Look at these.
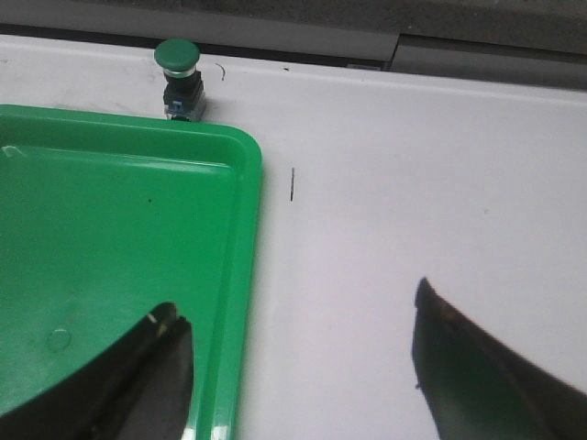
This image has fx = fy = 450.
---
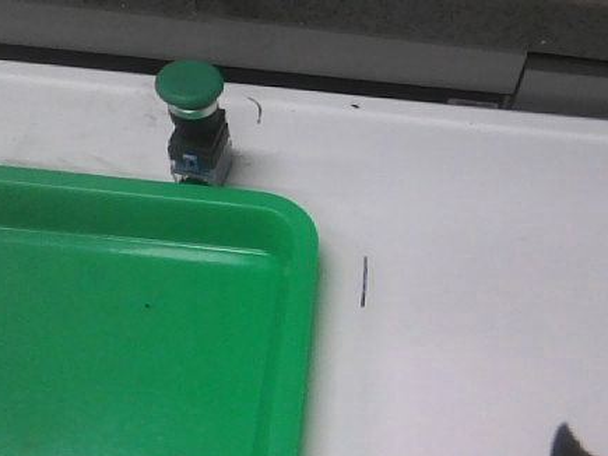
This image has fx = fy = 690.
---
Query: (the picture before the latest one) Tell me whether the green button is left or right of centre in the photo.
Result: left
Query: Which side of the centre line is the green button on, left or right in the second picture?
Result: left
